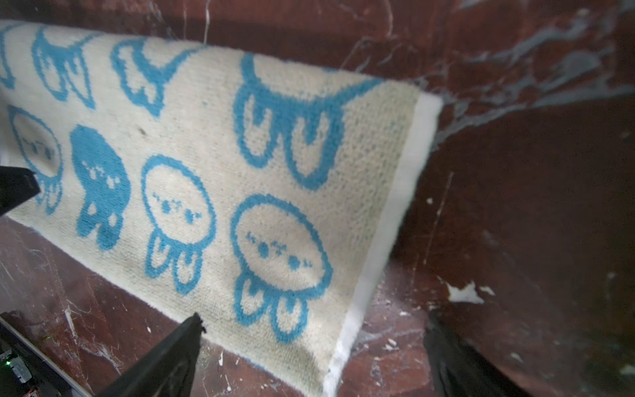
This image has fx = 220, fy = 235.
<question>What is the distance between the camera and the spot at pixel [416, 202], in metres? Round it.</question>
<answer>Roughly 0.08 metres from the viewpoint.</answer>
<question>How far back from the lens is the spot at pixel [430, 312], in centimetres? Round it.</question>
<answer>It's about 9 centimetres away.</answer>
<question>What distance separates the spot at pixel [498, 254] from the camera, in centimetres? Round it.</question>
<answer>About 8 centimetres.</answer>
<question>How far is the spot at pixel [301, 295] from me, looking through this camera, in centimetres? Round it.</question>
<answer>Looks like 10 centimetres.</answer>
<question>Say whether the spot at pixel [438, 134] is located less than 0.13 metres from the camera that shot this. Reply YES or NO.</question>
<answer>YES</answer>
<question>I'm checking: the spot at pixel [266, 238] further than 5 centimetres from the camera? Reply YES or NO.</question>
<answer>YES</answer>
